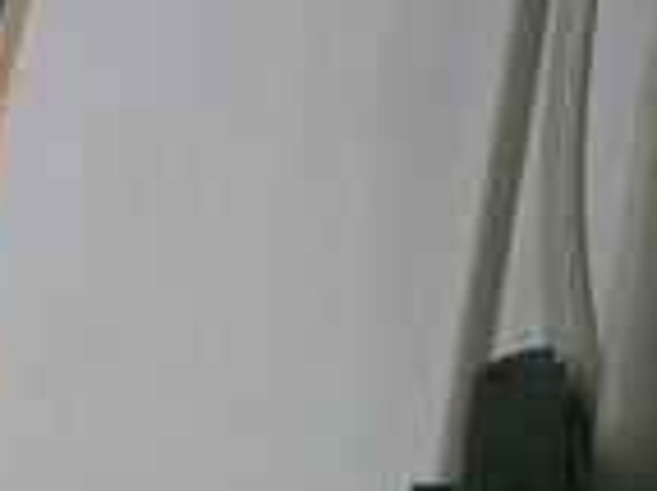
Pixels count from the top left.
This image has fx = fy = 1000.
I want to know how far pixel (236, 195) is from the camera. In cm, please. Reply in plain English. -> The depth of pixel (236, 195) is 32.4 centimetres.
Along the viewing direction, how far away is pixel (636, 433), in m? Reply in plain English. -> Pixel (636, 433) lies at roughly 0.082 metres from the camera.
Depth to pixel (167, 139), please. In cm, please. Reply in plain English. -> In camera coordinates, pixel (167, 139) has a depth of 37.2 centimetres.
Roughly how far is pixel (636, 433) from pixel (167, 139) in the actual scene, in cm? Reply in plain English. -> The direct distance between pixel (636, 433) and pixel (167, 139) works out to 30.5 centimetres.
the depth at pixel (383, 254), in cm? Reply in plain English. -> Pixel (383, 254) sits 25.9 centimetres from the camera.
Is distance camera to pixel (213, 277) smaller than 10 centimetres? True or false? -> False
